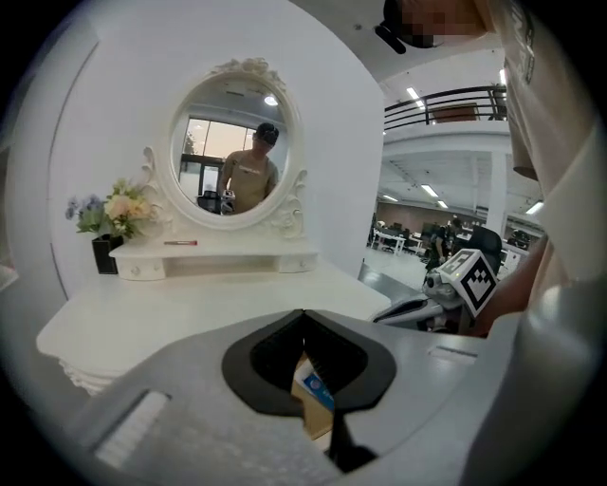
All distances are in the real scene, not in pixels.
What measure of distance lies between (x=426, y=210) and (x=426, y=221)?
1.477 ft

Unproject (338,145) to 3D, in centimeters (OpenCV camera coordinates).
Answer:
(19.1, -50.1, 66.6)

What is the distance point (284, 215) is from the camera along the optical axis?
1.983 ft

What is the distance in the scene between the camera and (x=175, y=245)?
1.316ft

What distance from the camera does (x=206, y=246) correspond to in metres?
0.45

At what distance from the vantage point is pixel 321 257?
795 mm

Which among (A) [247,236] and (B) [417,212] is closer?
(A) [247,236]

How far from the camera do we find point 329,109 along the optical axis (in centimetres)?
58.1

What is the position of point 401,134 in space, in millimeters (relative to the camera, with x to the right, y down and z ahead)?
(1989, -2119, 2121)

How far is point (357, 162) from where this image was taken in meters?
0.76

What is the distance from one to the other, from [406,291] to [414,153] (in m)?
2.68

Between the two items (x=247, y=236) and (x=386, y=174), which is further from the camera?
(x=386, y=174)

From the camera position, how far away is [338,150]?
2.207 ft

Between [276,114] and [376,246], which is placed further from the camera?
[376,246]

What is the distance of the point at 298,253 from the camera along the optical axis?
548 millimetres

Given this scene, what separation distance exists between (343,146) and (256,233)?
64.9cm

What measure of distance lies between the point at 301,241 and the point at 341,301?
1.110 feet
